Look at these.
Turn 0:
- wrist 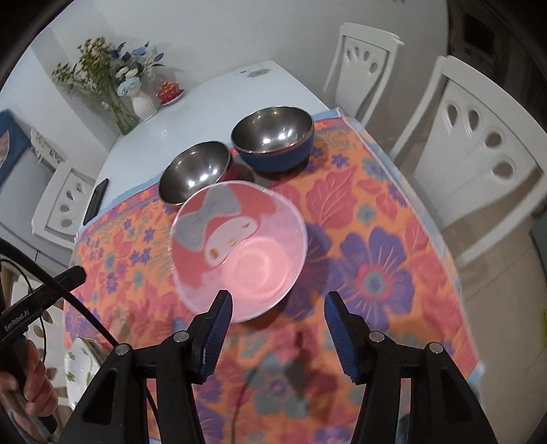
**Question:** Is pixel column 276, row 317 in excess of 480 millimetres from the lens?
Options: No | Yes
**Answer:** No

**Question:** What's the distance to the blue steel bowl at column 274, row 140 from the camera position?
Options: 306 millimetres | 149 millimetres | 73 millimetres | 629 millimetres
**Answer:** 306 millimetres

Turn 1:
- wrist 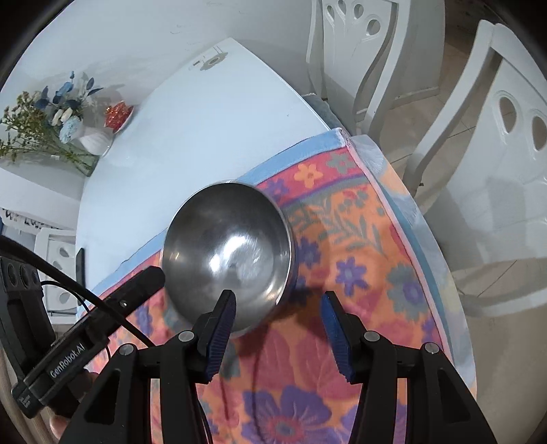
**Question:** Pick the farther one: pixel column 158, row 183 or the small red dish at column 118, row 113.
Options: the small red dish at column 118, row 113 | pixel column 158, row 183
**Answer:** the small red dish at column 118, row 113

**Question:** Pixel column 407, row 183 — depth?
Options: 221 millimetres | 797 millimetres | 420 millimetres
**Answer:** 420 millimetres

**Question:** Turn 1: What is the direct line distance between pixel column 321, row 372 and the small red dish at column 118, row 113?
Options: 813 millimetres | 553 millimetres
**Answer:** 813 millimetres

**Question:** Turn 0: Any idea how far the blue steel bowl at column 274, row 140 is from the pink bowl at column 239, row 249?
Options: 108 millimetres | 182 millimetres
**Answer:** 182 millimetres

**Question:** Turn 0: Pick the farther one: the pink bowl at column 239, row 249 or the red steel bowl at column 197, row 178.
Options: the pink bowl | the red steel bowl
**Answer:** the red steel bowl

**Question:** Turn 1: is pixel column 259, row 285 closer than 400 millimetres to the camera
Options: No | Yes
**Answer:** Yes

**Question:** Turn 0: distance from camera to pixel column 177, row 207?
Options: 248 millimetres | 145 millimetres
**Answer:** 248 millimetres

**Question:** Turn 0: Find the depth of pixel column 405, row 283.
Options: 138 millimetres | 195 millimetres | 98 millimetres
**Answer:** 195 millimetres

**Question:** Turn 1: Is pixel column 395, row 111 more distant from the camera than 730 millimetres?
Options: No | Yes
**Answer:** Yes

